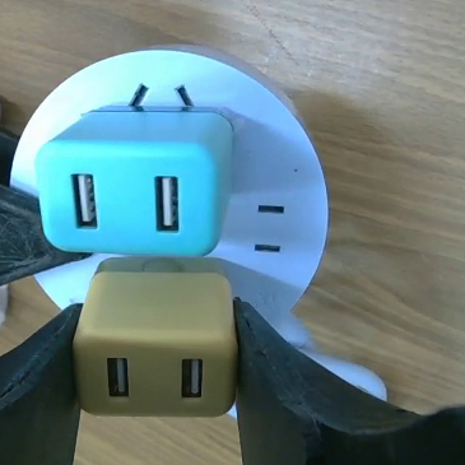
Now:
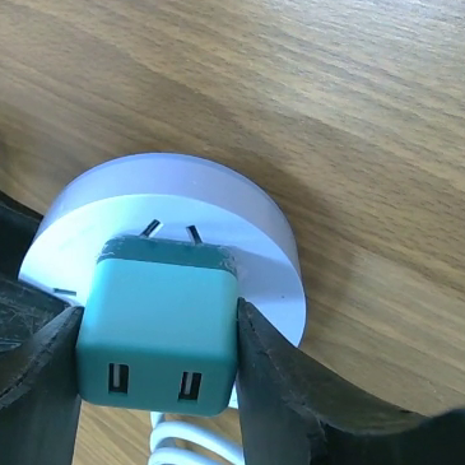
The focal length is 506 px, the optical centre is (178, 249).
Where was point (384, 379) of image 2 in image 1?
[388, 259]
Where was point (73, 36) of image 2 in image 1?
[106, 20]
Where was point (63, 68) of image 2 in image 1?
[95, 48]
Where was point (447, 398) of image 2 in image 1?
[440, 262]
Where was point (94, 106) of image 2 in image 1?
hidden
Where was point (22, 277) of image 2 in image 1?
moved
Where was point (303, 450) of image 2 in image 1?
on the gripper
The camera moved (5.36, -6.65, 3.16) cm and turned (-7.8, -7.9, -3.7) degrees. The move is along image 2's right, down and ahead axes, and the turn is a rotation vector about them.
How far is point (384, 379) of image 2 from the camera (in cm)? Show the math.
Match in image 1: (388, 259)
Lens distortion: small
Corrected for the turn = (388, 259) rotated by (7.8, 7.9, 3.7) degrees = (478, 205)
Shift in y = 205 - 379 = -174 px
Pixels from centre = 205 - 249 = -44 px
Depth = (focal length * move down - pixels from centre * move ahead) / shift = (506 * (-6.65) - (-44) * 3.16) / (-174) = (-3364.9 - (-139.04)) / (-174) = -3225.86 / (-174) = 18.5 cm
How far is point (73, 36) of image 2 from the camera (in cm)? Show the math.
Match in image 1: (106, 20)
Lens distortion: small
Corrected for the turn = (106, 20) rotated by (7.8, 7.9, 3.7) degrees = (192, -69)
Shift in x = 192 - 73 = 119 px
Pixels from centre = 192 - 178 = 14 px
Depth = (focal length * move right - pixels from centre * move ahead) / shift = (506 * 5.36 - 14 * 3.16) / 119 = (2712.16 - 44.24) / 119 = 2667.92 / 119 = 22.4 cm
